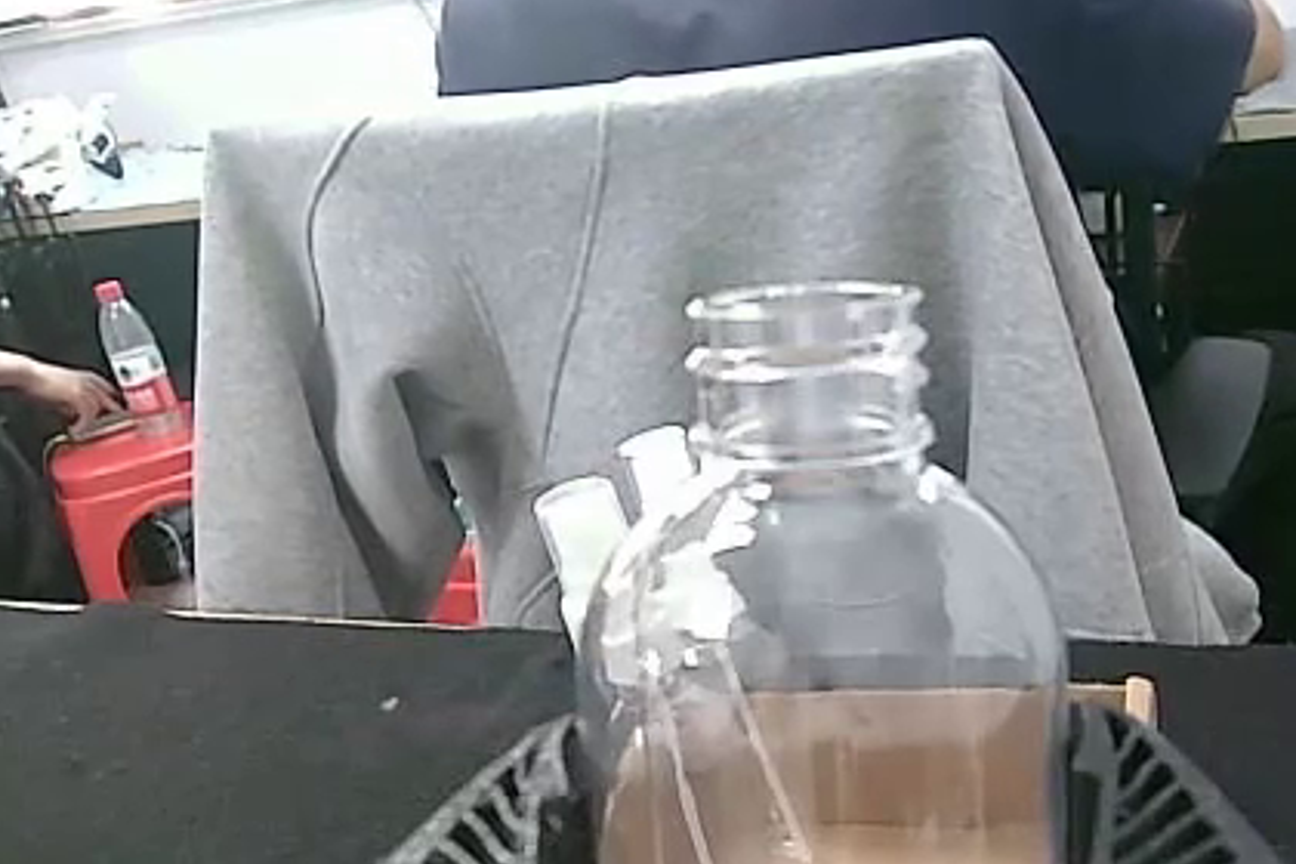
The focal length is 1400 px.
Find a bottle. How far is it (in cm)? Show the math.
Location: (131, 347)
Edge pixels: (107, 282), (160, 424)
Size in the image = √((160 − 107)² + (424 − 282)²) = 152 px
True size ≈ 13.8 cm
Distance from the camera = focal length × true size ÷ size in the image = 1400 × 13.8 ÷ 152 = 127.1 cm
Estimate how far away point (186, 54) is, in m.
1.689
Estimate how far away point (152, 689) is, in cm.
54.0
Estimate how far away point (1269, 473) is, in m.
0.892
